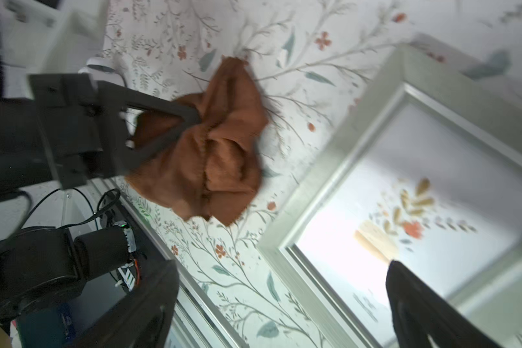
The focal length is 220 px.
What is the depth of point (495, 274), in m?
0.14
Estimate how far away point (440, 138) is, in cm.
14.7
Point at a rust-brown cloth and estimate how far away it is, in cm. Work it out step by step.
Location: (202, 178)
Endpoints: (174, 212), (254, 84)
Size in the image = sqrt((254 - 174)**2 + (212 - 84)**2) = 151 px
Real size ~ 13.8 cm
Depth = focal length * real size / size in the image = 220 * 13.8 / 151 = 20.1 cm
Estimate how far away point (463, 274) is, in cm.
14.4
